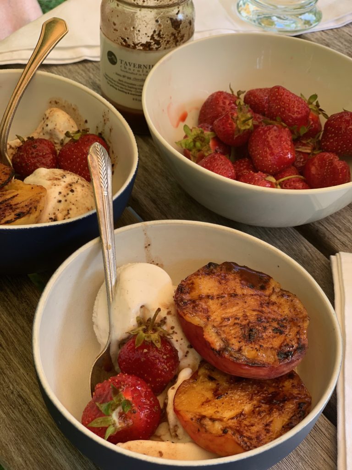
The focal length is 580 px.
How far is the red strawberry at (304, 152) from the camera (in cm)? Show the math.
Opposite edges: (301, 138), (300, 172)
Real size ~ 2.3 cm
Apparent size = sqrt((301 - 300)**2 + (172 - 138)**2) = 34 px
Distance = focal length * real size / apparent size = 580 * 2.3 / 34 = 39.2 cm
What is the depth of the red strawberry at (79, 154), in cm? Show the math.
Opposite edges: (95, 134), (71, 172)
Real size ~ 2.7 cm
Apparent size = sqrt((95 - 71)**2 + (172 - 134)**2) = 45 px
Distance = focal length * real size / apparent size = 580 * 2.7 / 45 = 34.8 cm
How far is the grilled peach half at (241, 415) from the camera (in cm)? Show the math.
Opposite edges: (173, 409), (310, 409)
Real size ~ 5.9 cm
Apparent size = 310 - 173 = 137 px
Distance = focal length * real size / apparent size = 580 * 5.9 / 137 = 25.0 cm
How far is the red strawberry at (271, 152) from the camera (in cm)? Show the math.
Opposite edges: (271, 124), (271, 175)
Real size ~ 3.1 cm
Apparent size = 175 - 124 = 51 px
Distance = focal length * real size / apparent size = 580 * 3.1 / 51 = 35.3 cm
